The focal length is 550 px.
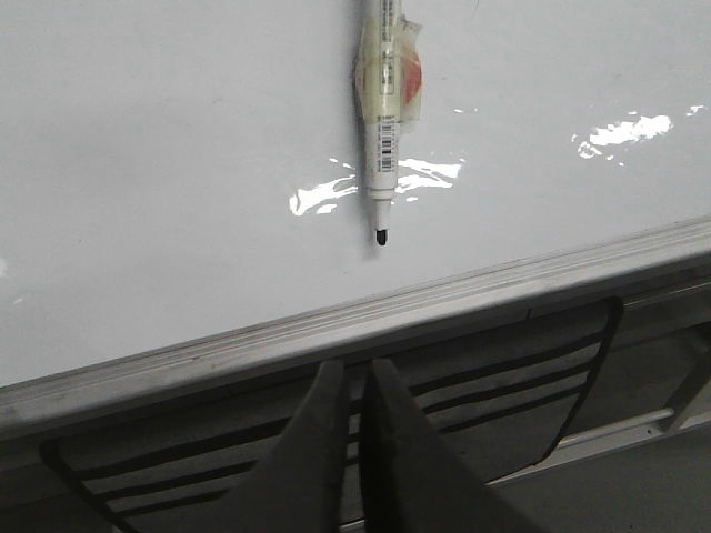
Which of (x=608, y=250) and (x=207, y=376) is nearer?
(x=207, y=376)

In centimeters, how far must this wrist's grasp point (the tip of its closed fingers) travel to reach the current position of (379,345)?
16.5

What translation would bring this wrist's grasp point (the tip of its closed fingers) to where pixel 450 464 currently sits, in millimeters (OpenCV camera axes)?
(13, -3, -40)

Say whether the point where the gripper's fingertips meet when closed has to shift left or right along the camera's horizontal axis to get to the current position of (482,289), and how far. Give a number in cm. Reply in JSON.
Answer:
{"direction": "right", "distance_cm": 6.4}

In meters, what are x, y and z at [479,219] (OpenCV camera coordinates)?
(0.061, -0.012, 0.272)

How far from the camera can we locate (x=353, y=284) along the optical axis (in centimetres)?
26.5

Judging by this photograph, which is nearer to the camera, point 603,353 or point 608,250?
point 608,250

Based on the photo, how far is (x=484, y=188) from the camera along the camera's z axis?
0.270 metres

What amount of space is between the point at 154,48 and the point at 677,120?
0.255 metres

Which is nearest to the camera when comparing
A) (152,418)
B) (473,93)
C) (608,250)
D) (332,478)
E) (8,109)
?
(332,478)

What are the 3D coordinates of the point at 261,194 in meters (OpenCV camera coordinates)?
(-0.044, -0.023, 0.252)

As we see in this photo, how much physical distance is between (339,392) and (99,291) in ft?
0.612

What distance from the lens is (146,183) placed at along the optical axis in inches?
9.54

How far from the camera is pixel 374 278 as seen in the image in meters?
0.267

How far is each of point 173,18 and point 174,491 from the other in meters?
0.331

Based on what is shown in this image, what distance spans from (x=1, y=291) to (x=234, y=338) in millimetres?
101

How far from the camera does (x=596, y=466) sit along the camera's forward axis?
3.405ft

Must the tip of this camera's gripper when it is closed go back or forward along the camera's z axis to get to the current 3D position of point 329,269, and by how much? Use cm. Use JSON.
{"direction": "forward", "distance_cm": 14.6}

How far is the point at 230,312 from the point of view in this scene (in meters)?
0.257

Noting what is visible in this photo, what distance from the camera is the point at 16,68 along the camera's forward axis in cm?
22.7

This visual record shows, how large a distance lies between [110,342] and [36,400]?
3.8 cm

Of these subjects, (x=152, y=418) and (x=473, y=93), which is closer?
(x=473, y=93)

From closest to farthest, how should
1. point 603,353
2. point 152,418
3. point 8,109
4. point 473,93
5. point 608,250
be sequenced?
point 8,109 < point 473,93 < point 608,250 < point 152,418 < point 603,353

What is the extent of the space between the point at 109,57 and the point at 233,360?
142 mm

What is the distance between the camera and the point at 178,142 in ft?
0.794

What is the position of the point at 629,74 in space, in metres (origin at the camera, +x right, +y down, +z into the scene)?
(0.135, -0.084, 0.274)

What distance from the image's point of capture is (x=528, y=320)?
1.256 feet
